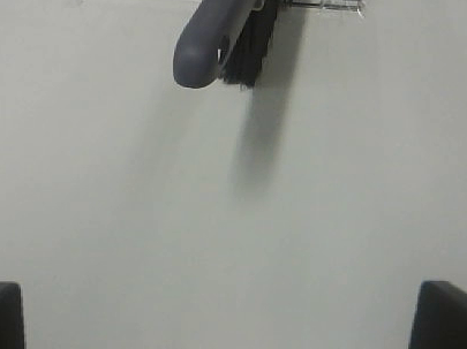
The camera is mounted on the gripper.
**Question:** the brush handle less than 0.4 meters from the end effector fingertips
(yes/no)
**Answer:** yes

